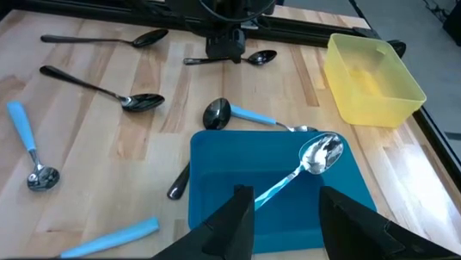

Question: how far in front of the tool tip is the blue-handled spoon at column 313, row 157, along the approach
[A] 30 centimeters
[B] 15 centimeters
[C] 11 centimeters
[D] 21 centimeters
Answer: [D]

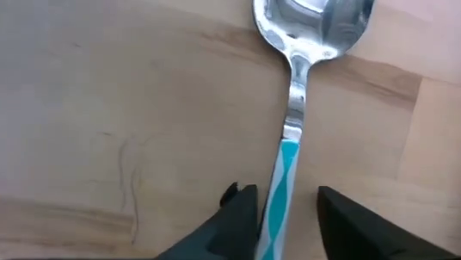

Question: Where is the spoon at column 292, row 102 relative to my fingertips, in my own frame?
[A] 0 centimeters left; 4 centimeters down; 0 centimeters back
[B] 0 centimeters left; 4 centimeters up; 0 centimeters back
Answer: [B]

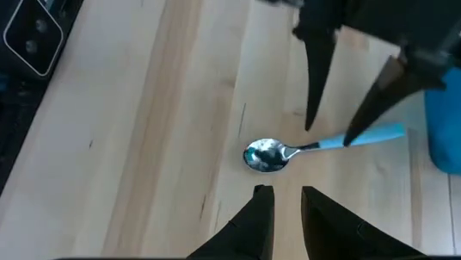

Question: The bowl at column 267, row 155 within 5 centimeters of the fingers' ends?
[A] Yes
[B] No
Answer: [B]

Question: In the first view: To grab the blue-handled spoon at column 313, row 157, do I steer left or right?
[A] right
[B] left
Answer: [A]

